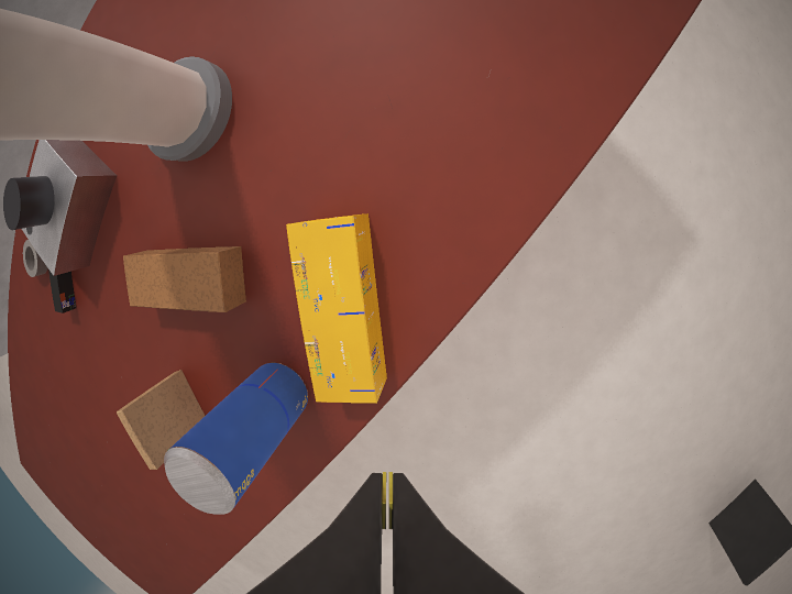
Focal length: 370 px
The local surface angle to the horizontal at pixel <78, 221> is 90°.
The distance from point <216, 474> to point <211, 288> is 0.139 m.
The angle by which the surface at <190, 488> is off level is 0°.
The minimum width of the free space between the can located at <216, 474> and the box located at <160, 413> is 0.080 m.
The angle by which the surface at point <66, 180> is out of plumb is 90°.
